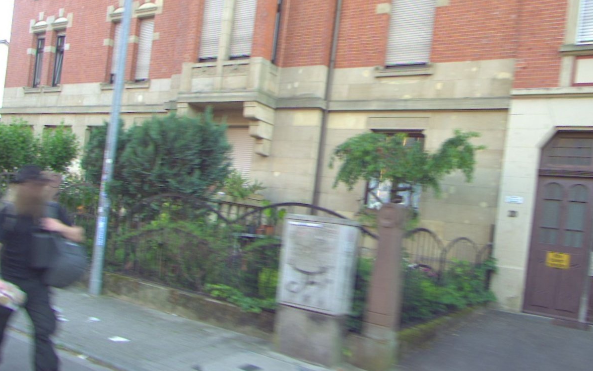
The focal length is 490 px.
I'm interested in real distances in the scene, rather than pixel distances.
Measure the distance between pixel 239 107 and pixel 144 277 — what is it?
7016 millimetres

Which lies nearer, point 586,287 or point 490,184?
point 586,287

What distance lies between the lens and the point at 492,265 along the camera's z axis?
9.48 meters

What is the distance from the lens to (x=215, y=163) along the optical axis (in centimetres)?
712

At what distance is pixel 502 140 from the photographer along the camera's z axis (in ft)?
34.1

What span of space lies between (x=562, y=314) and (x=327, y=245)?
685cm

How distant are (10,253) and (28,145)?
22.4ft

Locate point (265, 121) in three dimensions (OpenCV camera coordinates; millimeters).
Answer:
(-791, -1576, 13037)

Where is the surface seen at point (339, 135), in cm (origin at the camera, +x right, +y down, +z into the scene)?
(111, -121, 1258)

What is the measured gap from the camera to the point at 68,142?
33.8 ft

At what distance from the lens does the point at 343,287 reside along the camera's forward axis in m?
5.04

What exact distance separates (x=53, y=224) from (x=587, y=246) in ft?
30.9

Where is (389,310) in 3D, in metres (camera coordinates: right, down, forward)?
(0.97, 1.24, 4.96)

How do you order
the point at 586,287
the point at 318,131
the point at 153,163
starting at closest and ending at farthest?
the point at 153,163 → the point at 586,287 → the point at 318,131

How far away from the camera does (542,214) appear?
9.88 meters

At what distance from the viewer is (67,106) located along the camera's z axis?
62.6ft

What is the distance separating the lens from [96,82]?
18.3m

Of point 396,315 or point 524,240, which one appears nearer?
point 396,315

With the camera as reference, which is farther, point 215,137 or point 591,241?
point 591,241

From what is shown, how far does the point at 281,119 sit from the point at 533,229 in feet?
22.3

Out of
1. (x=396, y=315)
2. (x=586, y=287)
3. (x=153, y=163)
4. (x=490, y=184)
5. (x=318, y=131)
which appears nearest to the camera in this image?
(x=396, y=315)

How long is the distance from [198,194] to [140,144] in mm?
1437

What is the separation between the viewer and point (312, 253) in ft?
17.1
